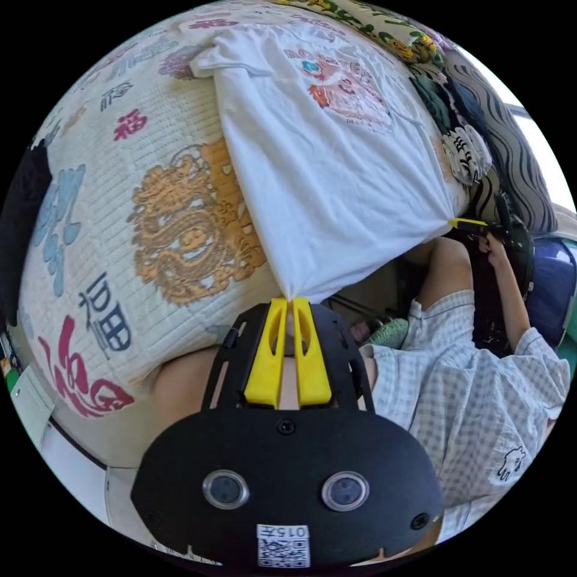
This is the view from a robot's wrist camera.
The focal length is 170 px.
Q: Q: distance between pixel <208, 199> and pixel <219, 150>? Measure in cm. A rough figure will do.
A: 7 centimetres
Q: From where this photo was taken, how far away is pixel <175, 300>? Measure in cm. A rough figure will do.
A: 18 centimetres
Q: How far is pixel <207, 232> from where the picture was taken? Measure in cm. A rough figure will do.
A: 19 centimetres
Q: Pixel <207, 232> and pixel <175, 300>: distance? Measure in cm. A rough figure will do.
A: 9 centimetres
